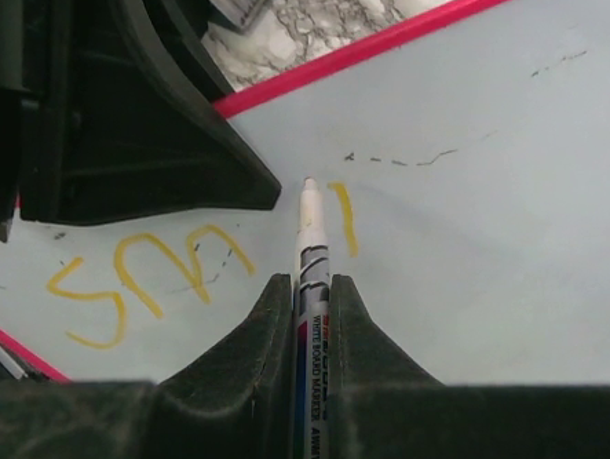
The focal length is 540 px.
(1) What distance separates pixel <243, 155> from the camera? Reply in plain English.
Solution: Seen from the camera, pixel <243, 155> lies at a depth of 0.185 m.
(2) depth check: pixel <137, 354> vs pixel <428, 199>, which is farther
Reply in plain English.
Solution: In this photo, of pixel <137, 354> and pixel <428, 199>, the more distant one is pixel <137, 354>.
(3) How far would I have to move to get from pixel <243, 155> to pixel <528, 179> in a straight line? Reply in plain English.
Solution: Pixel <243, 155> and pixel <528, 179> sit about 0.113 m from each other.
